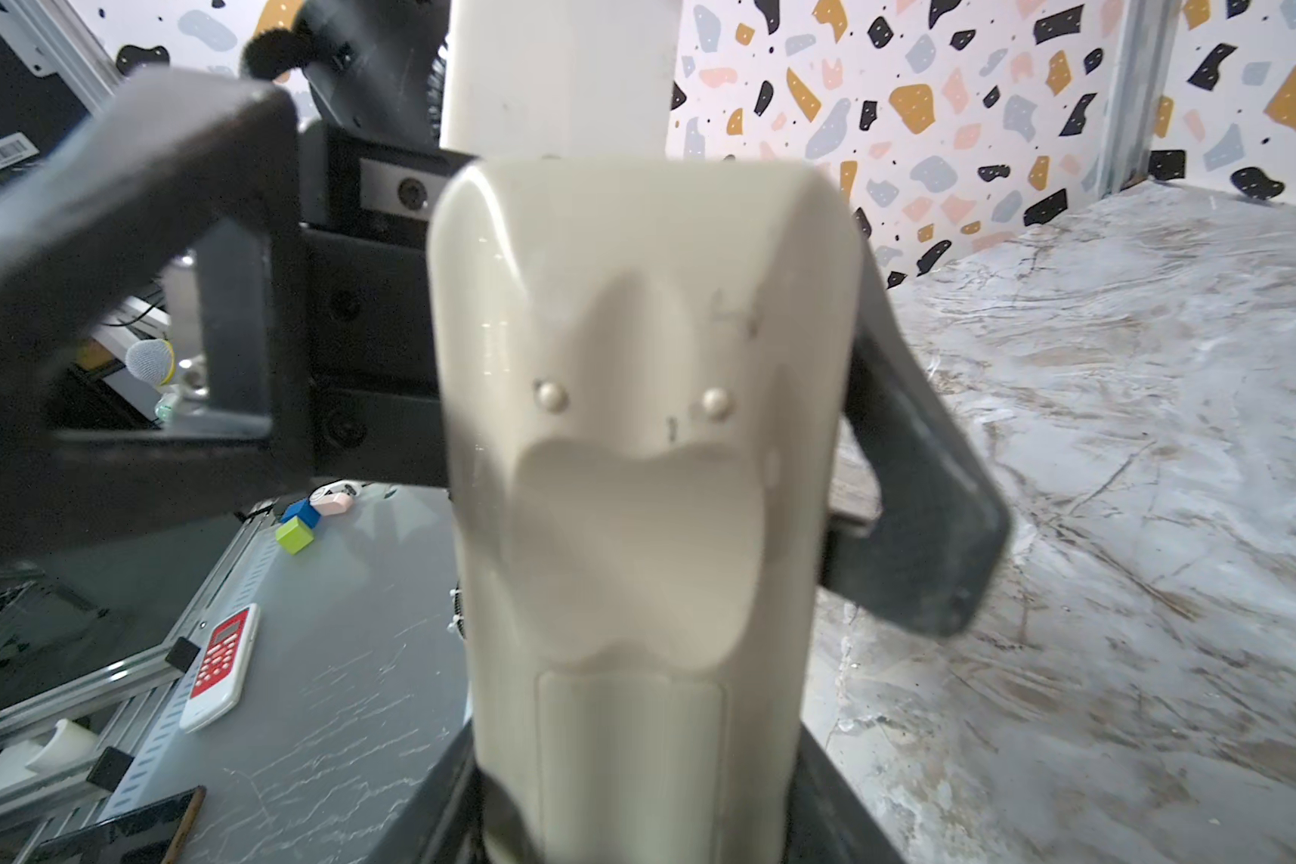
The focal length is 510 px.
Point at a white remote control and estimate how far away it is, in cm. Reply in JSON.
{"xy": [229, 650], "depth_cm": 54.4}
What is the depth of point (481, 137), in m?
0.111
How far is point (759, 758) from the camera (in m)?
0.070
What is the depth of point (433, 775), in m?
0.076
